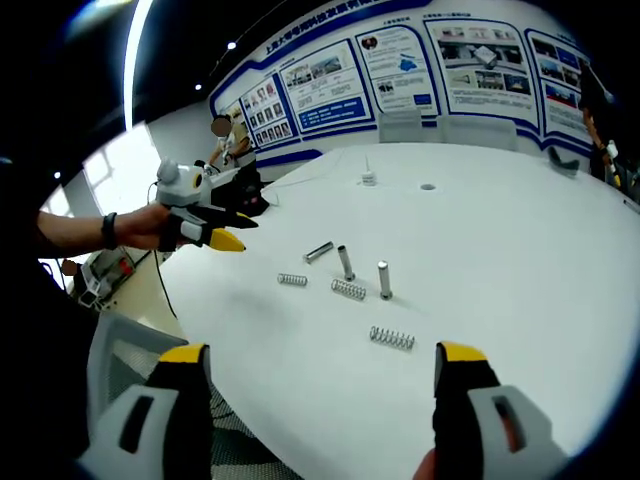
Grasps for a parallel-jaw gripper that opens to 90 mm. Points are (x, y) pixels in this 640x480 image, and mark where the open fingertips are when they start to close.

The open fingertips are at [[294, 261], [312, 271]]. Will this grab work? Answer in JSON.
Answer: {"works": false, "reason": "misses"}

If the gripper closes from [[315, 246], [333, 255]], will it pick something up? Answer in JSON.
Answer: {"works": true}

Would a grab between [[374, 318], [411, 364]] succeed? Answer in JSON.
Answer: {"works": false, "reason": "slips"}

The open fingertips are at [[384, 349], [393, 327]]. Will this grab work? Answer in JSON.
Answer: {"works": true}

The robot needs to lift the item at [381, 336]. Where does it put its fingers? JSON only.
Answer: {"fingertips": [[356, 331], [429, 345]]}

